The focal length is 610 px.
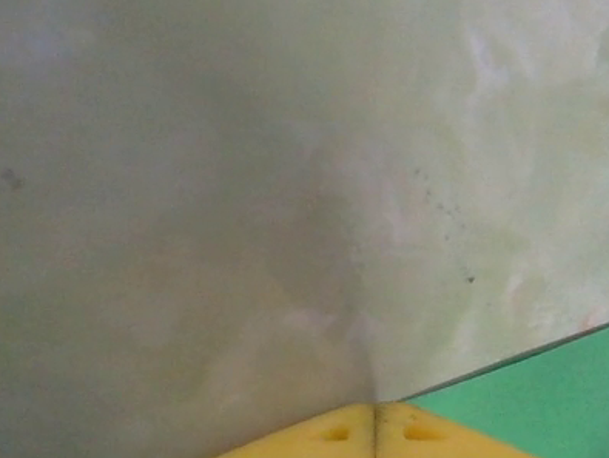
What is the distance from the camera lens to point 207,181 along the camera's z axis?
0.067 meters

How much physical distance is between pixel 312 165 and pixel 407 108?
0.053 feet

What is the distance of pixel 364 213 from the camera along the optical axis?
0.081 meters

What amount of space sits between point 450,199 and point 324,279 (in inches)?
0.95

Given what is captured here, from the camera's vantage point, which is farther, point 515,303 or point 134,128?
point 515,303

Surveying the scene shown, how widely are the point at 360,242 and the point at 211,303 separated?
0.072 feet

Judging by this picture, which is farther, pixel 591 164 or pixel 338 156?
pixel 591 164

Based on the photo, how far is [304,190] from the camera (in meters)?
0.074

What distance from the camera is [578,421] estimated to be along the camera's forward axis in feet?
0.460

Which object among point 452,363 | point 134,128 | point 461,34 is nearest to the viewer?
point 134,128

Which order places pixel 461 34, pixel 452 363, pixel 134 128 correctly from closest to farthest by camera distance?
pixel 134 128, pixel 461 34, pixel 452 363

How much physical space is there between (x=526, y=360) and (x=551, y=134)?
46 mm

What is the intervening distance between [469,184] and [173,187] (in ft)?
0.154

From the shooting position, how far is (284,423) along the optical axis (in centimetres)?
8.5

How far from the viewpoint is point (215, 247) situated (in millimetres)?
70

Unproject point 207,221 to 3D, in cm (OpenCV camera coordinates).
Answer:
(-1.1, -0.1, 6.8)

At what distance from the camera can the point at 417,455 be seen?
0.236 ft

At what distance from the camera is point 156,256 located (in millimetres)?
66

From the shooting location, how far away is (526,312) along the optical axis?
0.111 m

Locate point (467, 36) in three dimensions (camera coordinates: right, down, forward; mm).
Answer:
(23, -27, 81)

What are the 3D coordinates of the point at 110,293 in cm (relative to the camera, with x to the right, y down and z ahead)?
(-2.0, 0.7, 6.5)

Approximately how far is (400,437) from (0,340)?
0.047 meters

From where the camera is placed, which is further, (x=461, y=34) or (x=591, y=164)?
(x=591, y=164)
